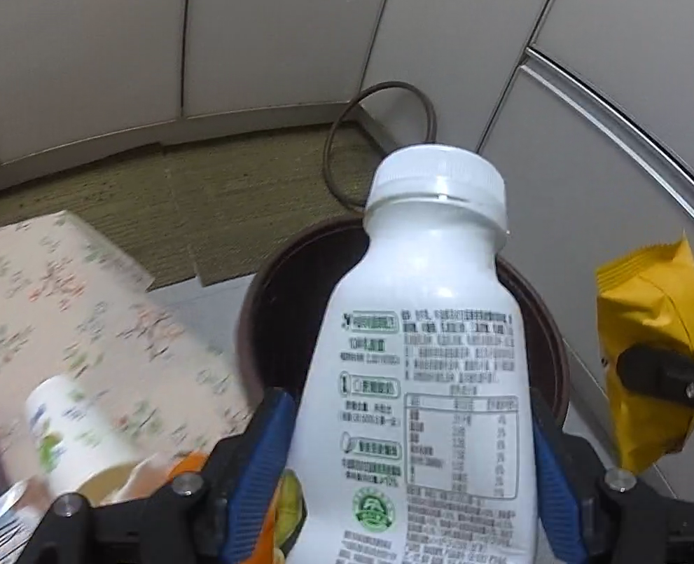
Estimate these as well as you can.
[request] What's nearer the camera in this picture, point 106,513 or point 527,167?
[reply] Point 106,513 is closer.
[request] How far away does point 340,541 sit from the point where this was shot?
[reply] Looks like 8.4 cm.
[request] Would you say point 199,548 or point 680,427 is farther from the camera?
[reply] Point 680,427 sits farther back.
[request] Camera distance of point 639,231?
[reply] 44.4 cm.
